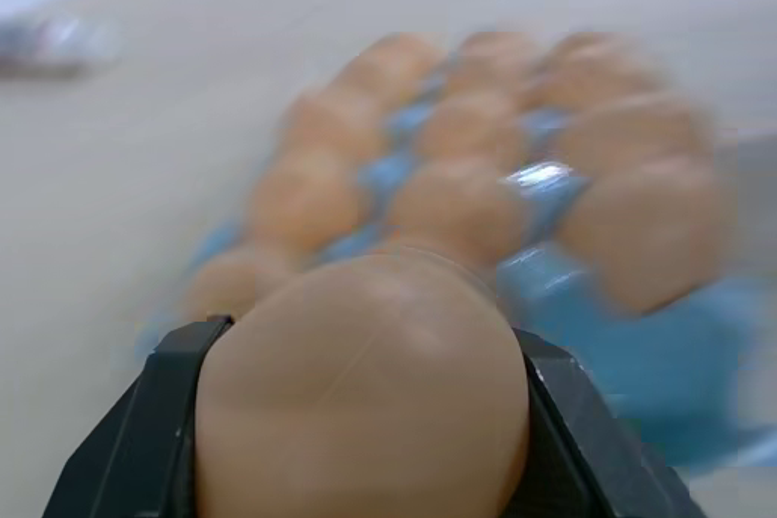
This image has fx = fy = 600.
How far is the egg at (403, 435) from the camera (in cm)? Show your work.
Actual size ≈ 3.8 cm
Opposite edges: (196, 435), (527, 435)
Apparent size = 527 − 196 = 331 px
Depth = focal length × actual size ÷ apparent size = 600 × 3.8 ÷ 331 = 6.9 cm
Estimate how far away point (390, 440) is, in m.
0.06
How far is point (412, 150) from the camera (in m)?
0.21
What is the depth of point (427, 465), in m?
0.06
